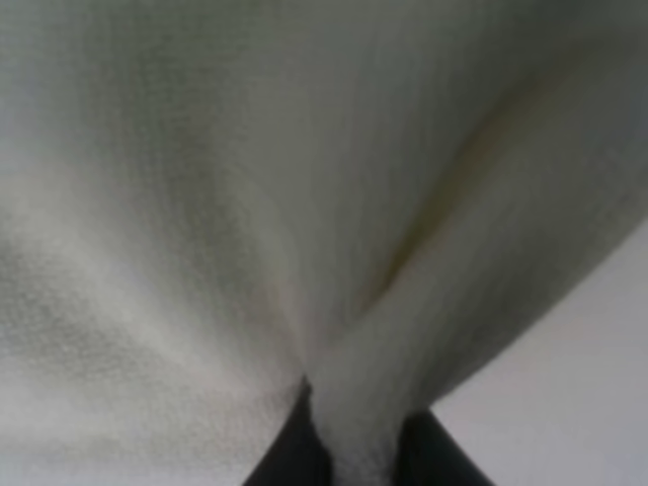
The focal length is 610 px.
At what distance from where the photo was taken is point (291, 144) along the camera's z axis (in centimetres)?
9.5

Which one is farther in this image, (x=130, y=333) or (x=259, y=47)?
(x=130, y=333)

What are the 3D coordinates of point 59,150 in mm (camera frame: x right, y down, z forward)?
(-40, -14, 95)

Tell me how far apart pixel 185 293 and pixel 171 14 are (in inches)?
1.77

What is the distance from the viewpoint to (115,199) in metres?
0.099

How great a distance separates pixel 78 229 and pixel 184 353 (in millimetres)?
29

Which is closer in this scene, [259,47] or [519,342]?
[259,47]

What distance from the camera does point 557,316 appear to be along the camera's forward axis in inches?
4.29

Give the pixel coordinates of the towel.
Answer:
(303, 204)

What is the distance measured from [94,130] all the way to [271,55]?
2.9 cm

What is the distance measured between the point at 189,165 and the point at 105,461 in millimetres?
65

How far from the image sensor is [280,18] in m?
0.088

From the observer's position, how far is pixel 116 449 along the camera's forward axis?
12.1cm

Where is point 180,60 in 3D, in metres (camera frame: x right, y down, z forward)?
(-0.021, -0.026, 0.090)

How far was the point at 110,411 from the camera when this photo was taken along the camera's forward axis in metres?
0.117

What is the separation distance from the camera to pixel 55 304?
107mm

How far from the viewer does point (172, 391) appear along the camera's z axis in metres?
0.115
